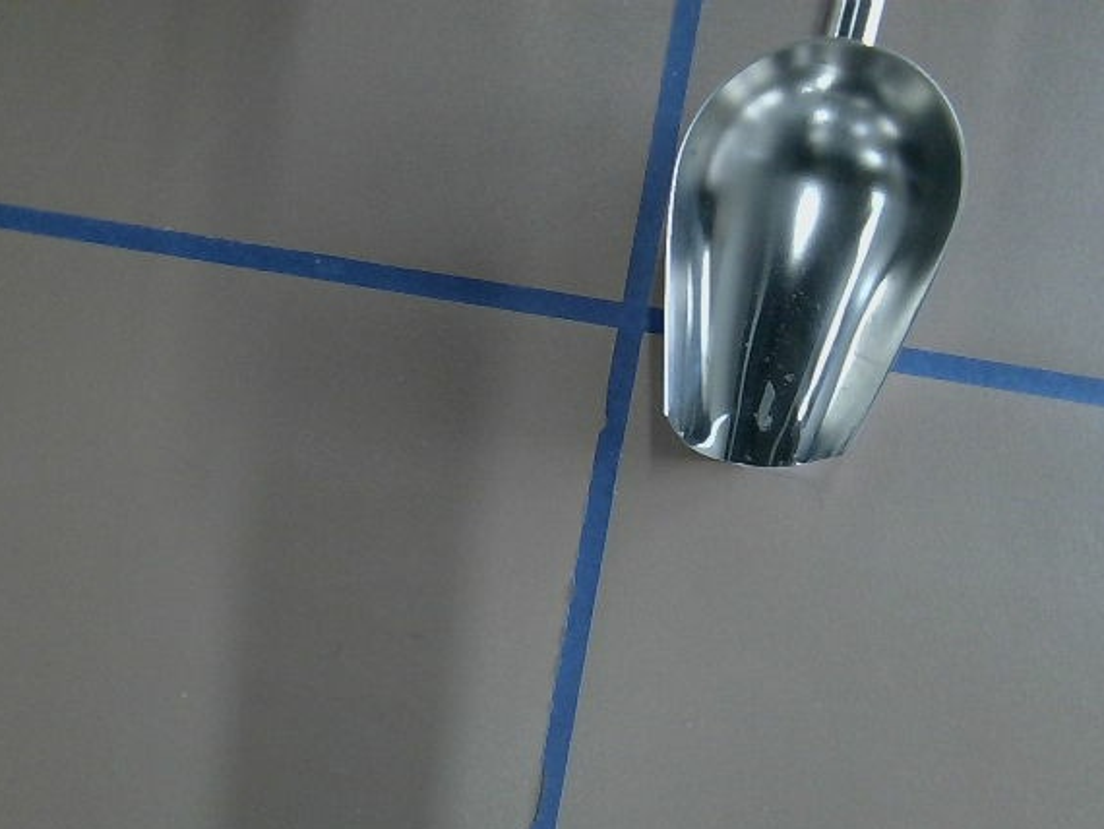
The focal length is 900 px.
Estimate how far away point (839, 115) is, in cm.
29.7
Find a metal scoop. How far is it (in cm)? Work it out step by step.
Pixel: (818, 173)
Edge pixels: (675, 185), (931, 280)
Size in pixels = √((931 - 675)² + (280 - 185)²) = 273 px
True size ≈ 9.3 cm
Distance from the camera = focal length · true size / size in pixels = 900 · 9.3 / 273 = 30.7 cm
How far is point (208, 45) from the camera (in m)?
0.354
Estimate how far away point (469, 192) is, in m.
0.351
